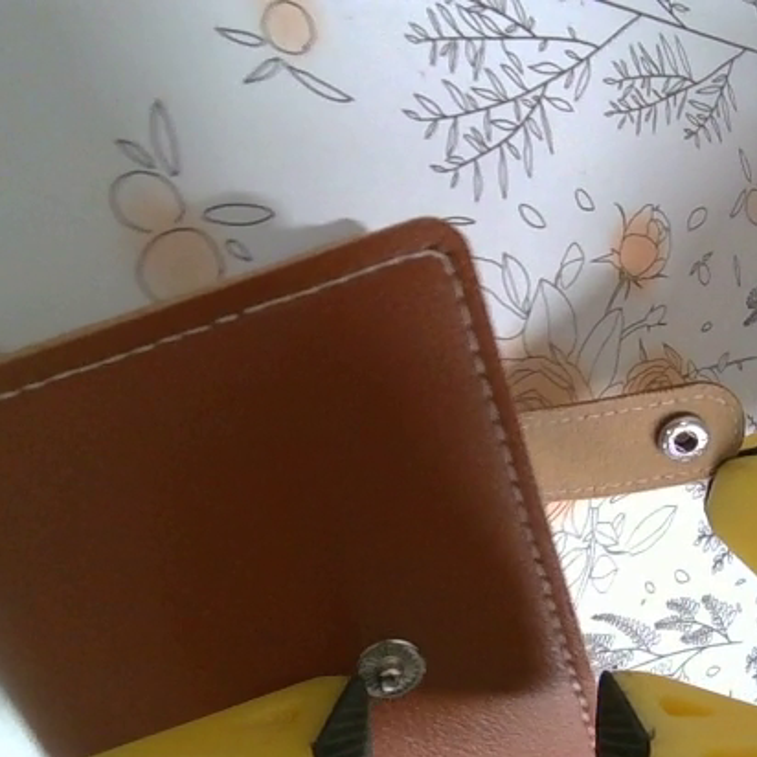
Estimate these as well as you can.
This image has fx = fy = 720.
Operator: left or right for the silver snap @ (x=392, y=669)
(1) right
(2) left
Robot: 2
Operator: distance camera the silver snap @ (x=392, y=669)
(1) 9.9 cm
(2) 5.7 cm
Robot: 1
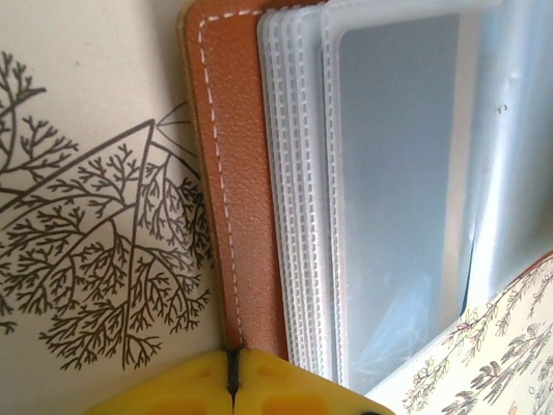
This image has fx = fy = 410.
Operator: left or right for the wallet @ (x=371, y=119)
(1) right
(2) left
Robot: 1
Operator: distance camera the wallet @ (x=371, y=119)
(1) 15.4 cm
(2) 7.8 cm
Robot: 2
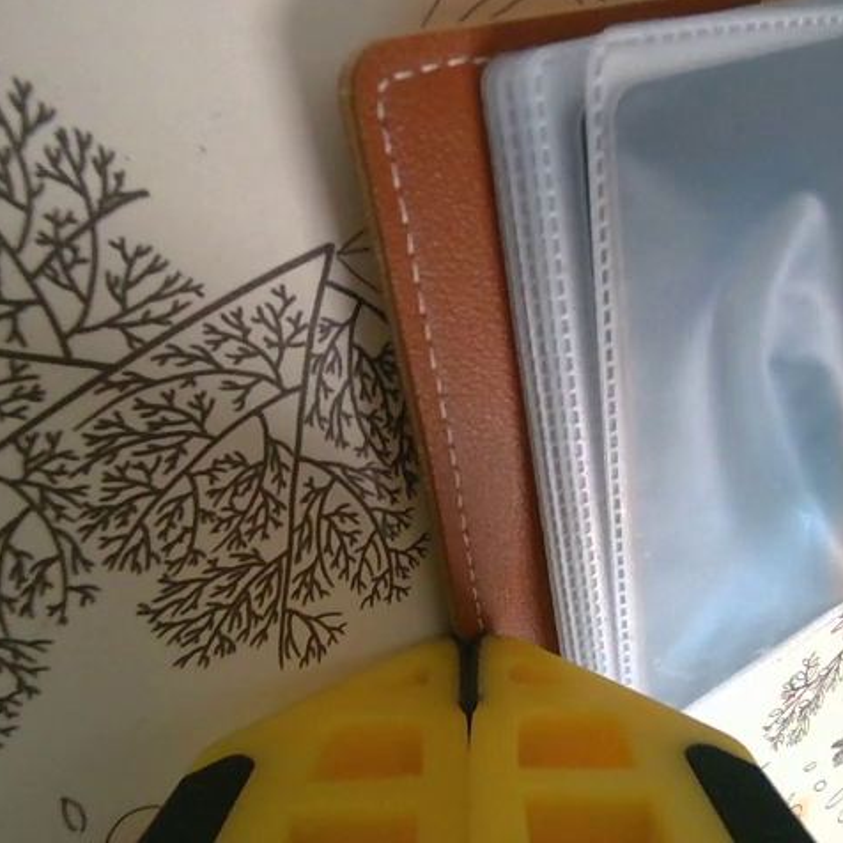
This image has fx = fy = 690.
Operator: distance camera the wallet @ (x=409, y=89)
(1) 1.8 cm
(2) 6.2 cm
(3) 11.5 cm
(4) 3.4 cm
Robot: 2
